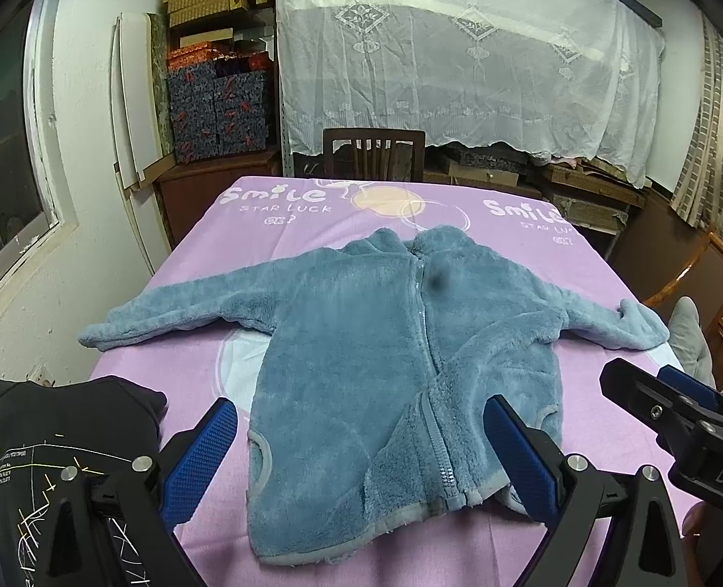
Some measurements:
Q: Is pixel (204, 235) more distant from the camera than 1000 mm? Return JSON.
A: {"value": false}
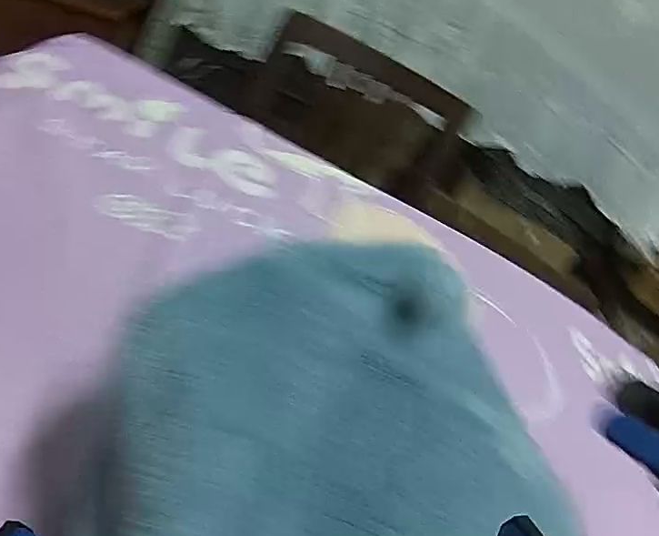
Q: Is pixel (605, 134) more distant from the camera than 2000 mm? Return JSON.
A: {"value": false}
